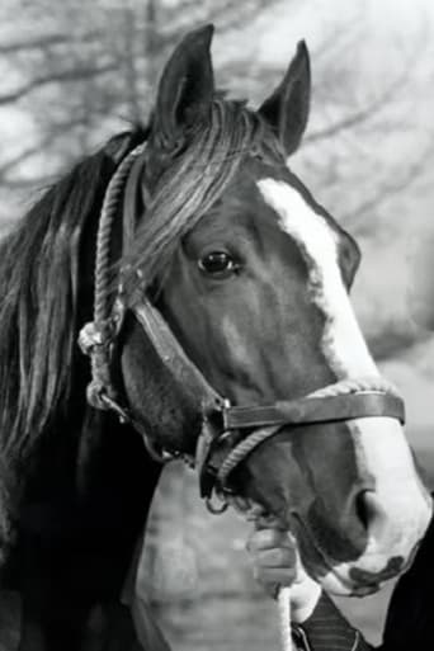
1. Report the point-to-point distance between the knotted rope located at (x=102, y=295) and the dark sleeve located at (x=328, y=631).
Roughly 0.50 m in a straight line.
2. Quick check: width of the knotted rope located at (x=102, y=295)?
0.02 m
